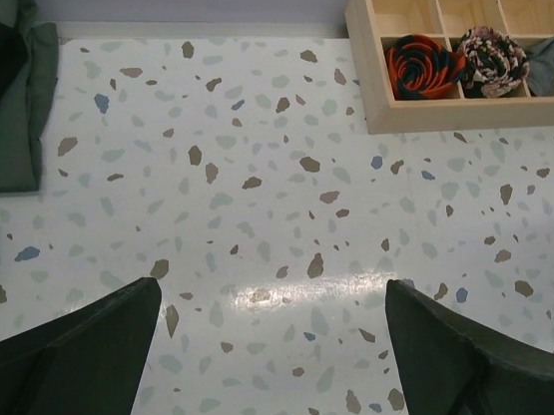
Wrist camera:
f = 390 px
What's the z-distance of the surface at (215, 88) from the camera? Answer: Roughly 403 mm.
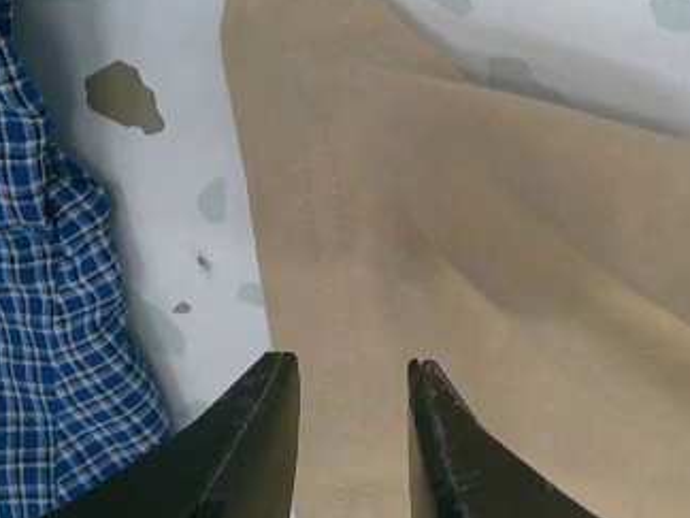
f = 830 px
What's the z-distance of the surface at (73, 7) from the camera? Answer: Roughly 180 mm.
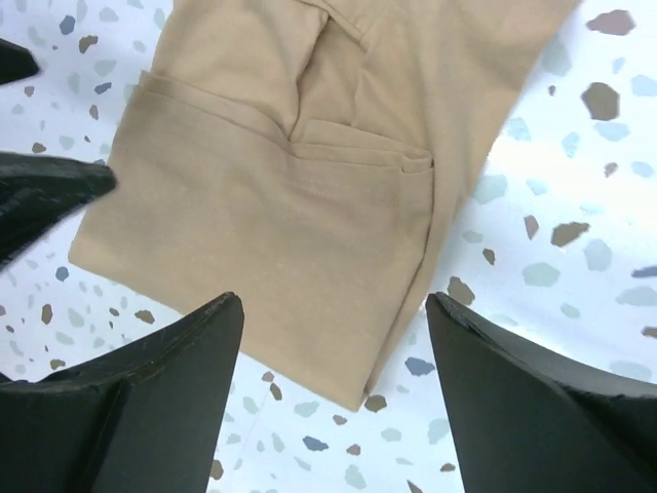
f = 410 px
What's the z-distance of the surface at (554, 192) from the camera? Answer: Roughly 223 mm.
